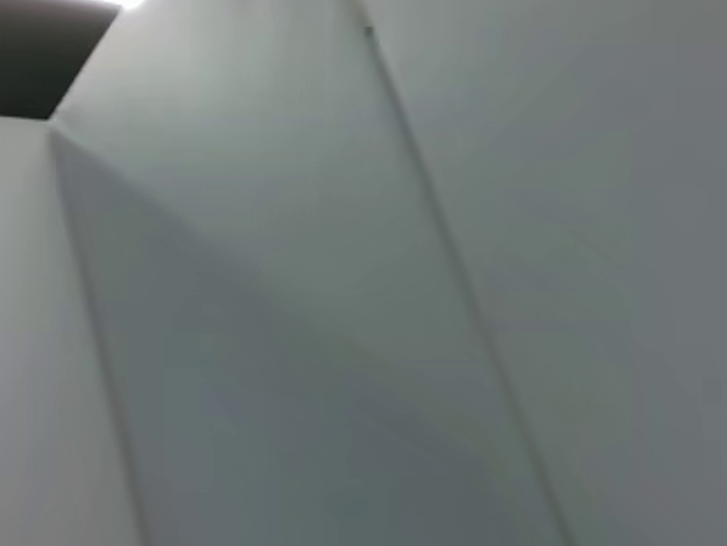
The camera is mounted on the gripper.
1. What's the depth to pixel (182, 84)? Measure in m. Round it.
1.06
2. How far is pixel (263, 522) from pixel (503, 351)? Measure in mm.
262
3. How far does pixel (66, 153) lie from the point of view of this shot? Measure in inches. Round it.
48
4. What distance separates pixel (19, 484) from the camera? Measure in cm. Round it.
102
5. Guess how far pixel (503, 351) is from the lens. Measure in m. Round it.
0.73
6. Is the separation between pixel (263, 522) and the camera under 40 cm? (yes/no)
No
